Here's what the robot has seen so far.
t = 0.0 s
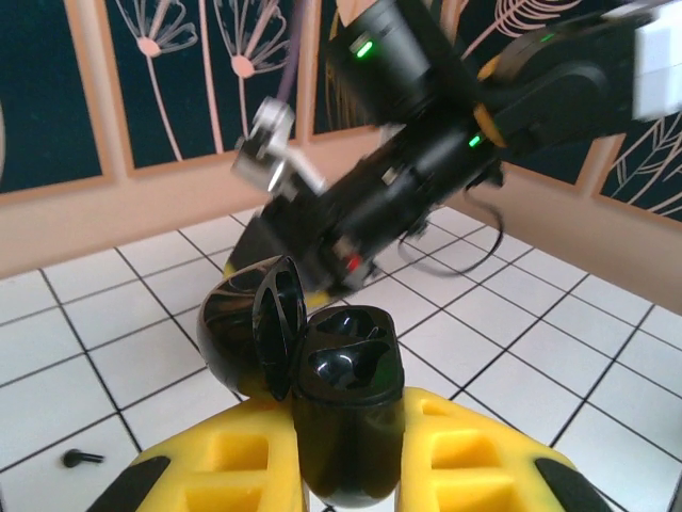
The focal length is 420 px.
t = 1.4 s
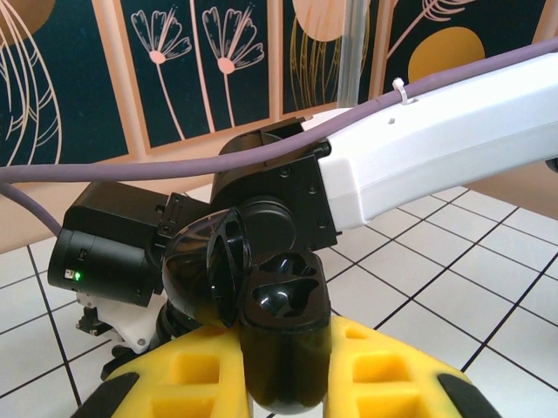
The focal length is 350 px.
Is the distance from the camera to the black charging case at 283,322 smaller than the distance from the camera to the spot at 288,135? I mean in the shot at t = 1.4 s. yes
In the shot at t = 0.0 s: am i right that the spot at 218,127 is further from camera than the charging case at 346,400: yes
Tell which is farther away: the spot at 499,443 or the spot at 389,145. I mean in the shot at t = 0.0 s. the spot at 389,145
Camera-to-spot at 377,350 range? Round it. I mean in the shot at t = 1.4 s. roughly 0.07 m
